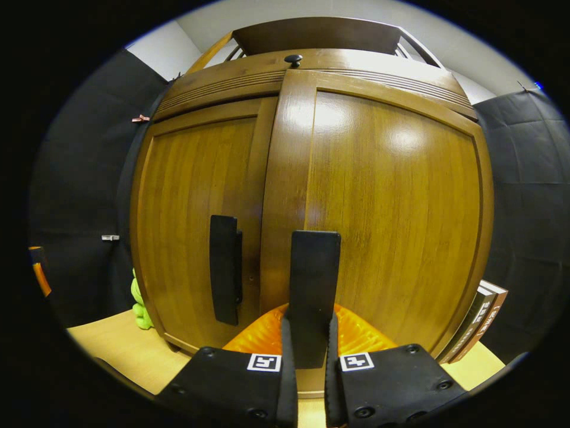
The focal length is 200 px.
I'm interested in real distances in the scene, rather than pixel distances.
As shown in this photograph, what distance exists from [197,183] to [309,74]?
0.734ft

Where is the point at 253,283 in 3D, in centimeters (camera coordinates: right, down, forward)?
(-4.0, 9.6, 21.9)

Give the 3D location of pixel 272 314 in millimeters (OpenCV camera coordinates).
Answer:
(-11, 81, 119)

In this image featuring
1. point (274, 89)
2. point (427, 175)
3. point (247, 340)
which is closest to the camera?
point (247, 340)

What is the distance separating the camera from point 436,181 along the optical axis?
17.5 centimetres

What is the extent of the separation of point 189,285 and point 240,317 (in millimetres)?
93

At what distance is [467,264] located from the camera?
0.17m

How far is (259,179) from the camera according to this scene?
21.8cm

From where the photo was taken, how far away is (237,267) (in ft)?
0.66

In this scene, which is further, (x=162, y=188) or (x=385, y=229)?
(x=162, y=188)

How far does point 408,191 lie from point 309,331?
188mm

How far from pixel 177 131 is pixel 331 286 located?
33.0 cm

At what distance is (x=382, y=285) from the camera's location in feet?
0.61

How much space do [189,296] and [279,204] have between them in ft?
0.72

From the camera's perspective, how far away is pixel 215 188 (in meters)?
0.23

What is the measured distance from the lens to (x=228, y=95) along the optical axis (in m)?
0.24

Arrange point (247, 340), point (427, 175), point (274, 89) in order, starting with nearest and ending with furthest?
1. point (247, 340)
2. point (427, 175)
3. point (274, 89)

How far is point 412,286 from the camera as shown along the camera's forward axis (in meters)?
0.18

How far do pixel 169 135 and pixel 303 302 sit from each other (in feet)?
1.10

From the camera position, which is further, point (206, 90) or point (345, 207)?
point (206, 90)

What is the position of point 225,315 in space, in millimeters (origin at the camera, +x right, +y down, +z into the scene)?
(-75, 136, 192)

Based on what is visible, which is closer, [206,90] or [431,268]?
[431,268]

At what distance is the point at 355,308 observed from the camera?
0.19 meters
